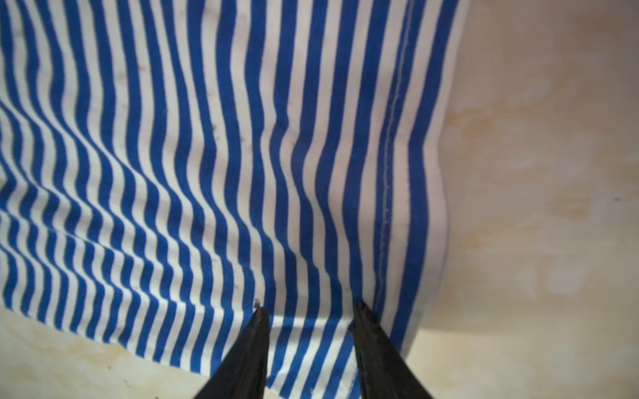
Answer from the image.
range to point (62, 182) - 9.4 centimeters.
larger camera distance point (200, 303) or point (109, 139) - Point (200, 303).
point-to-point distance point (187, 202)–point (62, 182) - 5.5 centimeters.
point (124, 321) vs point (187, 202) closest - Point (187, 202).
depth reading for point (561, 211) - 7.7 centimeters.
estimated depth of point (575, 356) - 9.1 centimeters.
